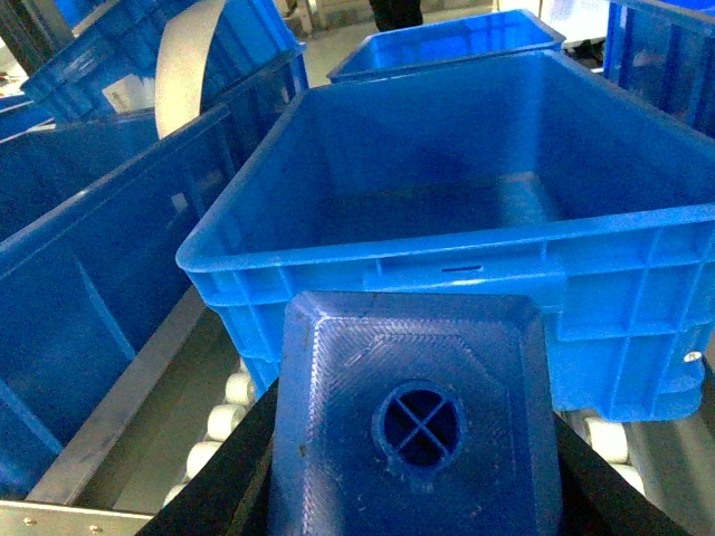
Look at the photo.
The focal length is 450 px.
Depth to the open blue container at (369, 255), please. approx. 9.0 inches
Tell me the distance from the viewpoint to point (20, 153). approx. 27.2 inches
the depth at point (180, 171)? approx. 20.8 inches
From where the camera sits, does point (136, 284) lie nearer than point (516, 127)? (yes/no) yes
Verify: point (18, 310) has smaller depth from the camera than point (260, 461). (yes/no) no
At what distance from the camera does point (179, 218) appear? approx. 20.6 inches
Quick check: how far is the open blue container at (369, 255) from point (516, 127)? approx. 18.0 inches
